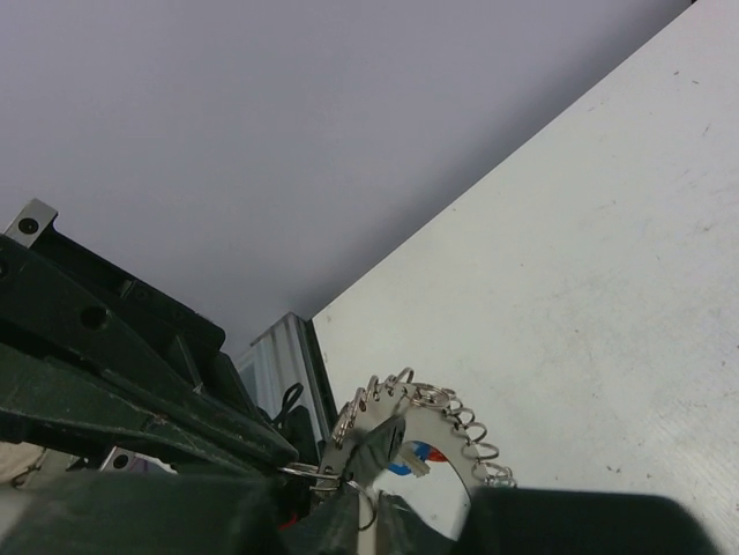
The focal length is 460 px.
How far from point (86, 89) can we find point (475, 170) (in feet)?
1.660

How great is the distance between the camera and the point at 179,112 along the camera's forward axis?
20.85 inches

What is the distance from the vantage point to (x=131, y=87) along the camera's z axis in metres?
0.499

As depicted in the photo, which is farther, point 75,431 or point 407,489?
point 407,489

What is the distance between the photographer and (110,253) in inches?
24.01

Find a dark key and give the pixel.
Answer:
(380, 449)

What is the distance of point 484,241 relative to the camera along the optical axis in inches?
21.82

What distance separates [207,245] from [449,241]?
1.103 ft

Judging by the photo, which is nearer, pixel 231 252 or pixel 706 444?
pixel 706 444

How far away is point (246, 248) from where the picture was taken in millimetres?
659

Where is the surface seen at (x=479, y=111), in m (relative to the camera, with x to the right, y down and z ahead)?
(0.156, -0.228, 0.629)

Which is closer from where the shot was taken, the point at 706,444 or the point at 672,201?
the point at 706,444

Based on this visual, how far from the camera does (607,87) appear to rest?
1.886 feet

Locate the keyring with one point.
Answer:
(430,396)

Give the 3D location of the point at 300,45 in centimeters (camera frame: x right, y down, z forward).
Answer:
(-7.7, -26.7, 52.5)

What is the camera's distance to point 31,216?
0.497ft

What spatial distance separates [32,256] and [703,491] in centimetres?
38.9

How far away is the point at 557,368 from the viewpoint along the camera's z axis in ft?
1.331

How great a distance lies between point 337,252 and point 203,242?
0.196 meters
